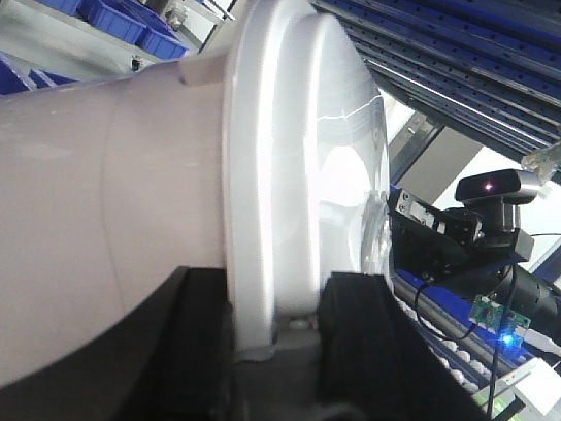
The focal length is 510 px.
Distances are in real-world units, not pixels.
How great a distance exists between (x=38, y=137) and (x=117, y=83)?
0.026 meters

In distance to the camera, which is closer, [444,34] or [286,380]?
[286,380]

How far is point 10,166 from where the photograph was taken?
0.141 m

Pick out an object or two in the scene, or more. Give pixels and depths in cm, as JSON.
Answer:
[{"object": "white bin", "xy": [86, 233], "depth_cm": 13.0}]

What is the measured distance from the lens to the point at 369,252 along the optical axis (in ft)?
0.496

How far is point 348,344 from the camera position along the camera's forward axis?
0.287ft

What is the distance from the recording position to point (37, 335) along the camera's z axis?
0.134 m

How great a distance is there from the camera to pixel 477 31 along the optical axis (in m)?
0.559

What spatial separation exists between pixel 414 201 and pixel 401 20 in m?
0.301

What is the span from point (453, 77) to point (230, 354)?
0.740 m

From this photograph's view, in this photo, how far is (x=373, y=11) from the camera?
0.688m

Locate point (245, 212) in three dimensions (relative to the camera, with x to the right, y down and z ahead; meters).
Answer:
(-0.007, 0.000, 0.101)

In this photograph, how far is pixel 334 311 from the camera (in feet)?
0.319

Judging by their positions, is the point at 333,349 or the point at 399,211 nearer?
the point at 333,349

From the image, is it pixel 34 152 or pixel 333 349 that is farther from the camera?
pixel 34 152

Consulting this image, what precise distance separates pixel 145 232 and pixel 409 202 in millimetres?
387

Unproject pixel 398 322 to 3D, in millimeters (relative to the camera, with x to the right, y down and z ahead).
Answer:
(22, 21, 96)

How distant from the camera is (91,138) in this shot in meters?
0.131
